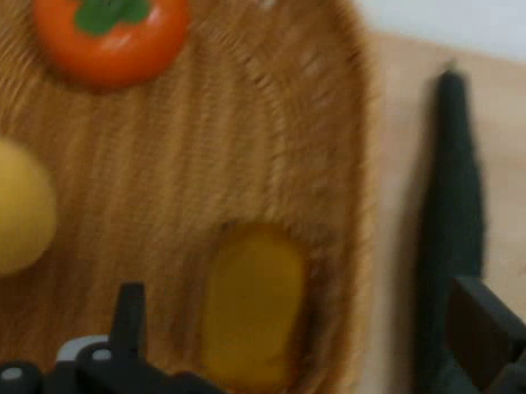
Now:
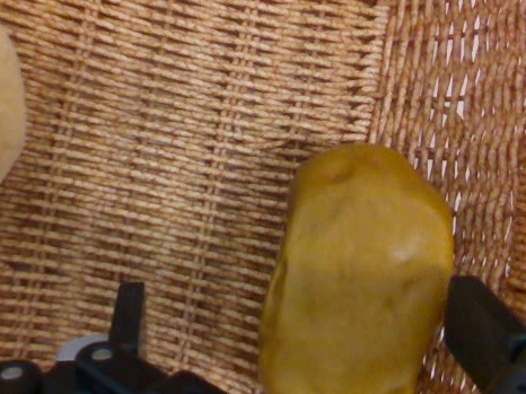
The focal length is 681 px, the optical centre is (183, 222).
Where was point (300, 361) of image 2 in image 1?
[211, 349]
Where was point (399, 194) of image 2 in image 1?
[266, 246]
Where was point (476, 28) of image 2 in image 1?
[330, 147]
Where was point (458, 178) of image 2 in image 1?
[322, 239]
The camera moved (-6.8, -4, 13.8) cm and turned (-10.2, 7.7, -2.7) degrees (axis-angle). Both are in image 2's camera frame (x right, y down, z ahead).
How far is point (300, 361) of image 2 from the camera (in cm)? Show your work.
Same point in image 1: (211, 349)
Lens distortion: small
Corrected for the turn = (211, 349) rotated by (10.2, -7.7, 2.7) degrees = (116, 225)
Shift in x = 116 − 300 = -184 px
Pixels from centre = 116 − 183 = -67 px
Depth = (focal length × move right − pixels from centre × move ahead) / shift = (681 × (-6.8) − (-67) × 13.8) / (-184) = (-4630.8 − (-924.6)) / (-184) = -3706.2 / (-184) = 20.1 cm
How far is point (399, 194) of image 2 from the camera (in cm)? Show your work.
Same point in image 1: (266, 246)
Lens distortion: small
Corrected for the turn = (266, 246) rotated by (10.2, -7.7, 2.7) degrees = (176, 126)
Shift in x = 176 − 399 = -223 px
Pixels from centre = 176 − 183 = -7 px
Depth = (focal length × move right − pixels from centre × move ahead) / shift = (681 × (-6.8) − (-7) × 13.8) / (-223) = (-4630.8 − (-96.6)) / (-223) = -4534.2 / (-223) = 20.3 cm
